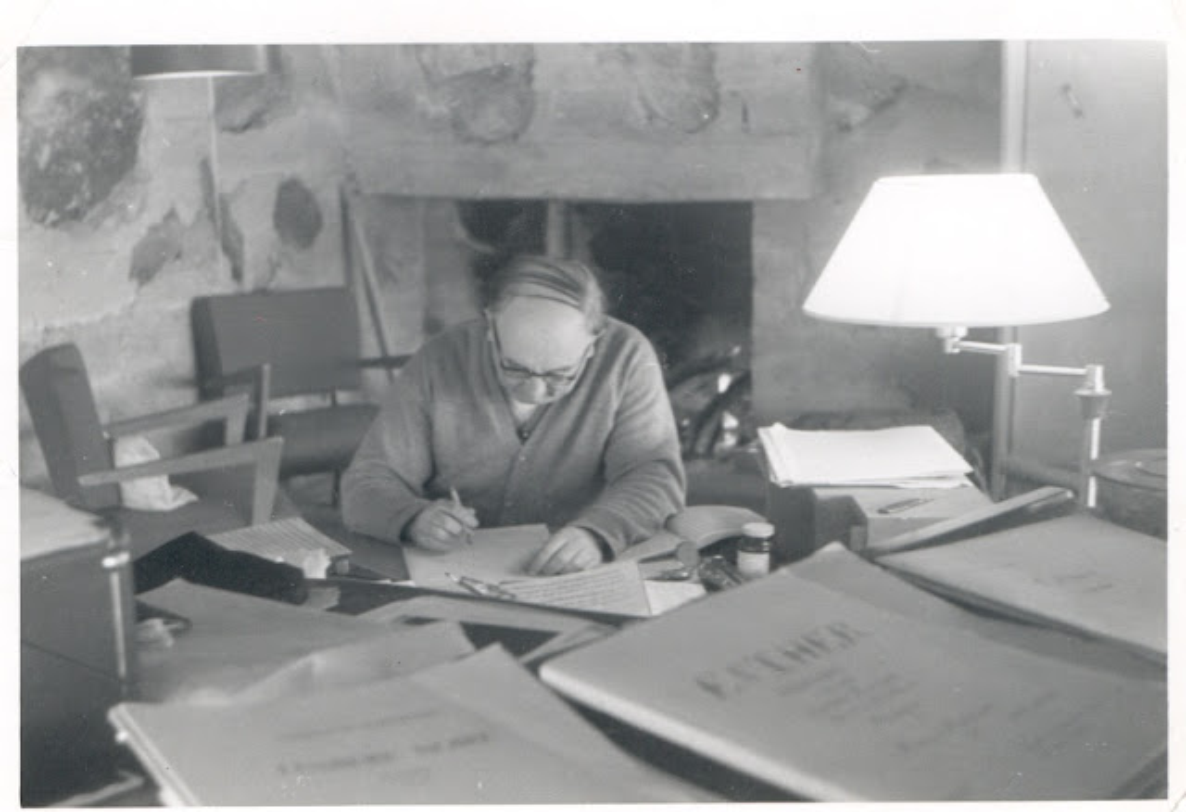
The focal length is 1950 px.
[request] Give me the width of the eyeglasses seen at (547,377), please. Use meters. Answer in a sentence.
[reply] The estimated width of the eyeglasses seen at (547,377) is 0.13 meters.
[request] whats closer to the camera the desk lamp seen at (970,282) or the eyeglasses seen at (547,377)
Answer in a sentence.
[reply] Between the desk lamp seen at (970,282) and the eyeglasses seen at (547,377), the one more in the foreground is the desk lamp.
